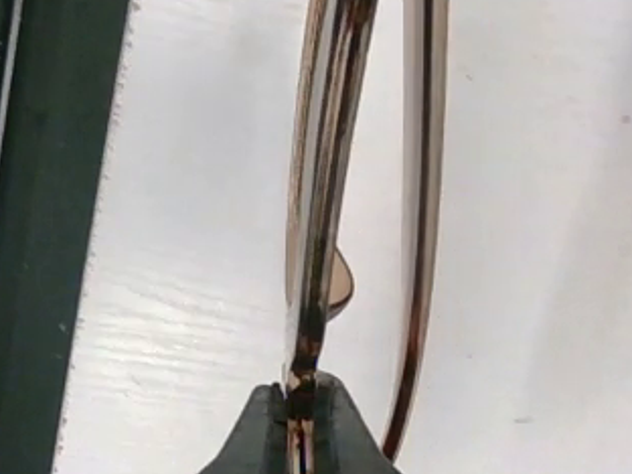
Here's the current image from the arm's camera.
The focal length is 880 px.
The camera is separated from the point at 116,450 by 31 cm.
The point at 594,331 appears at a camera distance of 33 cm.
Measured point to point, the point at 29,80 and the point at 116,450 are 13 cm apart.
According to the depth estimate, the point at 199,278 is 30 cm from the camera.
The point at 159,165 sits 29 cm from the camera.
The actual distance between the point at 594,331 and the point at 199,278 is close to 15 cm.
